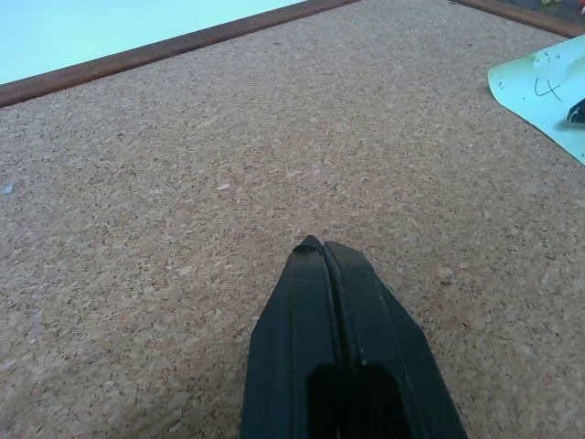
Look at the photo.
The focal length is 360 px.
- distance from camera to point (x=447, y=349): 9 cm.
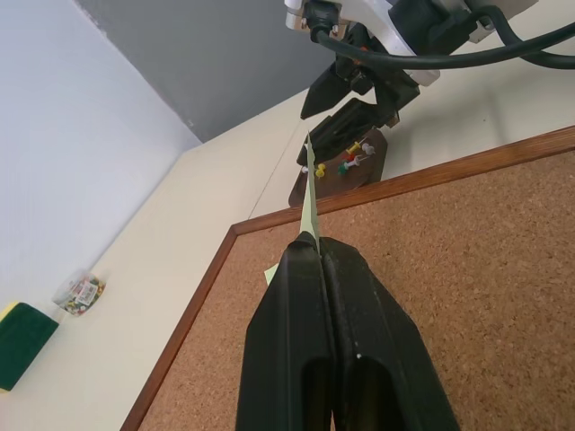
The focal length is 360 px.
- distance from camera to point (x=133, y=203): 76 cm.
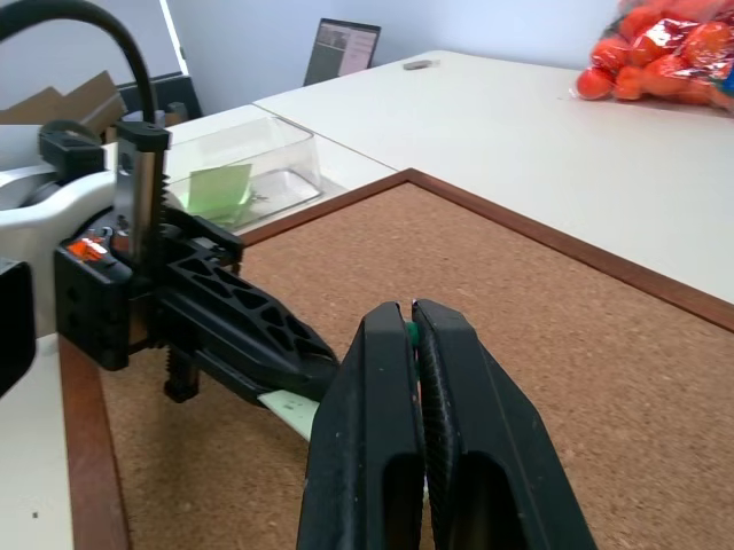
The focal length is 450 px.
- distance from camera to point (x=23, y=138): 18 cm.
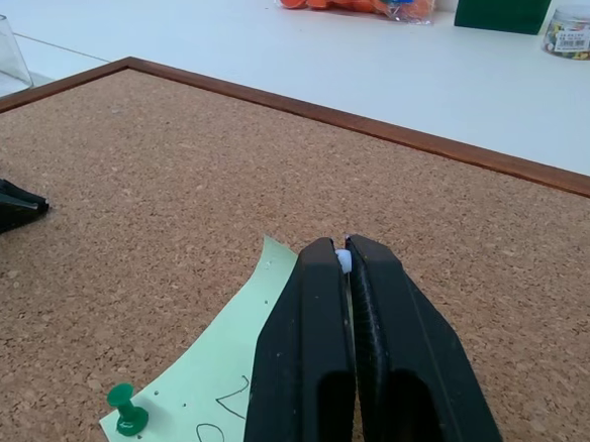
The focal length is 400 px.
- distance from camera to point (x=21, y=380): 12 cm.
